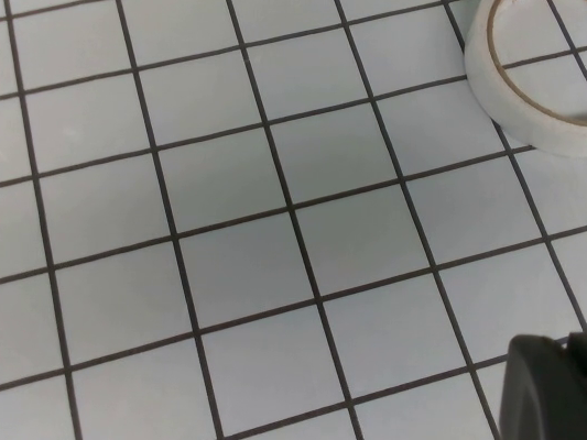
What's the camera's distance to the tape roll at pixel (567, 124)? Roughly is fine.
286 mm.
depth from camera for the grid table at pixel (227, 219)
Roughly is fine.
288 mm.
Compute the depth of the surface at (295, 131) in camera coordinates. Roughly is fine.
305 mm.
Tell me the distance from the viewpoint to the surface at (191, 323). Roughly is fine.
270 mm.
